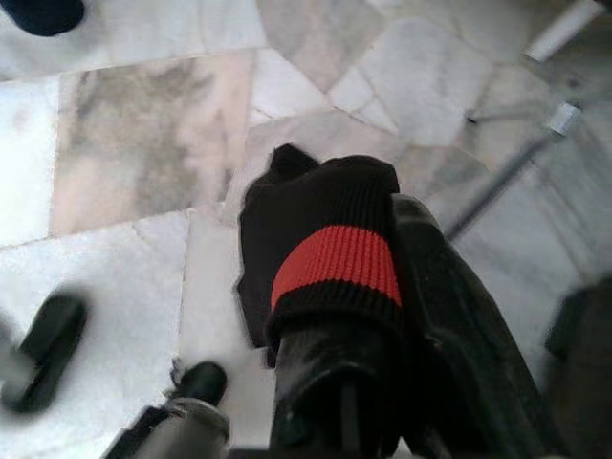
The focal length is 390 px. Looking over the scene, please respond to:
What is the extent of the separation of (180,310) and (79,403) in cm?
19.3

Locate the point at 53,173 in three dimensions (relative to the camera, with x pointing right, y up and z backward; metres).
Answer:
(-0.430, 0.090, -0.650)

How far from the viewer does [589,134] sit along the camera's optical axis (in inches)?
33.73

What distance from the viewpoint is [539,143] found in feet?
1.501

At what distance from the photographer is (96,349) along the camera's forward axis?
599 millimetres

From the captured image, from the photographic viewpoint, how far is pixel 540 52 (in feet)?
2.808

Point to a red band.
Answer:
[329,258]

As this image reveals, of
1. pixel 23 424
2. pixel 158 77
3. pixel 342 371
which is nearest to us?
pixel 342 371

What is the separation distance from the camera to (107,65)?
716mm

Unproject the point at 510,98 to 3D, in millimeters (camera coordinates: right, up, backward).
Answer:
(447, 284, -849)

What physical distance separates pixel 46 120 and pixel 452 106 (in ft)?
2.564

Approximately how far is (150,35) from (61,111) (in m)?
0.221

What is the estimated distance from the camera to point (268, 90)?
753 millimetres

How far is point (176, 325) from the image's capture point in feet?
2.044

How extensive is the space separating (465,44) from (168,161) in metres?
0.694

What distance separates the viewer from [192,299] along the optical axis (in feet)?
2.085

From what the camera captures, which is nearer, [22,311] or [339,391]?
[339,391]

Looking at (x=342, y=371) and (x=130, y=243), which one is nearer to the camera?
(x=342, y=371)
